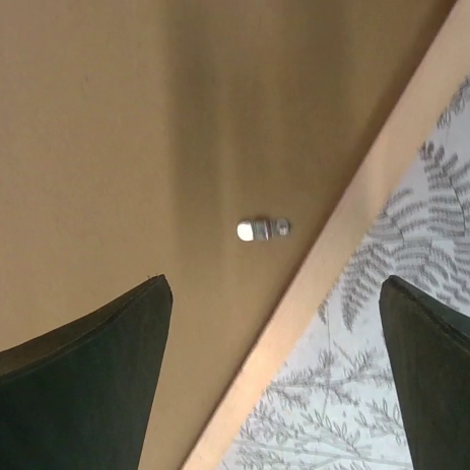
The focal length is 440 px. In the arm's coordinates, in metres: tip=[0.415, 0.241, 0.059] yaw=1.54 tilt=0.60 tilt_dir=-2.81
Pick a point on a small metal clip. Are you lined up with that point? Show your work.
Small metal clip: pixel (263, 227)
Where the gripper would land if lowered straight down: (300, 240)
Error right in the image ≈ -0.017 m
Error up in the image ≈ 0.004 m
Image right, in the arm's axes = (cos(yaw), sin(yaw)) = (cos(1.54), sin(1.54)) = (0.031, 1.000)
Image up, in the arm's axes = (-sin(yaw), cos(yaw)) = (-1.000, 0.031)
Move = error right × image right + error up × image up = -0.017 × (0.031, 1.000) + 0.004 × (-1.000, 0.031) = (-0.005, -0.017) m
Goal = tip + move = (0.415, 0.241) + (-0.005, -0.017) = (0.410, 0.224) m
Length of the move = √((-0.005)² + (-0.017)²) = 0.018 m
Lined up (within 0.02 m)? 0.018 < 0.02, so yes
